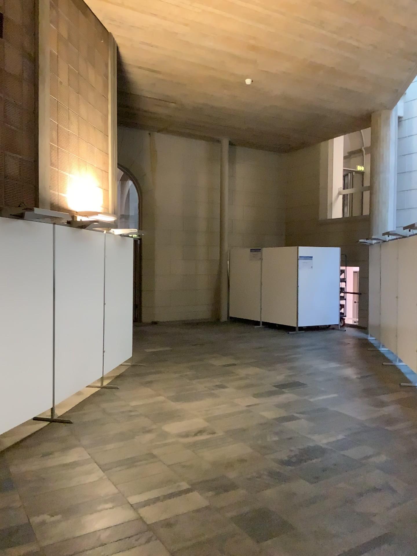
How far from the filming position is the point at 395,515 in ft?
9.48

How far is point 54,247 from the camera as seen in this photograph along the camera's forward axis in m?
4.47

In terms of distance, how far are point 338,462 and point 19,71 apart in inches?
176

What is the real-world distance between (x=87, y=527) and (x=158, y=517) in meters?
0.42

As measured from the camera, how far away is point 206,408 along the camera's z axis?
15.8 feet

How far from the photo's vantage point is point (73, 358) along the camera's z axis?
4.94 metres

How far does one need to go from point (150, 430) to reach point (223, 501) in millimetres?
1379

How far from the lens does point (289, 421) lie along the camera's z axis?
14.6 feet

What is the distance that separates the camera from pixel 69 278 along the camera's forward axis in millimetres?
4781

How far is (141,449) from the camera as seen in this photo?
3.79m

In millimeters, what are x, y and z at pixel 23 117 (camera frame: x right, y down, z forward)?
(-1766, -1486, 4438)

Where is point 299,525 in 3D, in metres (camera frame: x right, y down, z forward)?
(0.55, 1.51, 2.75)

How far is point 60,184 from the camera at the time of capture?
495cm

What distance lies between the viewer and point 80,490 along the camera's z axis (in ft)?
10.2

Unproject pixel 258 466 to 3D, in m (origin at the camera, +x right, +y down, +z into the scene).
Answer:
(0.38, 1.48, 3.50)

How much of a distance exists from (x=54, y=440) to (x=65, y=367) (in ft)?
3.01
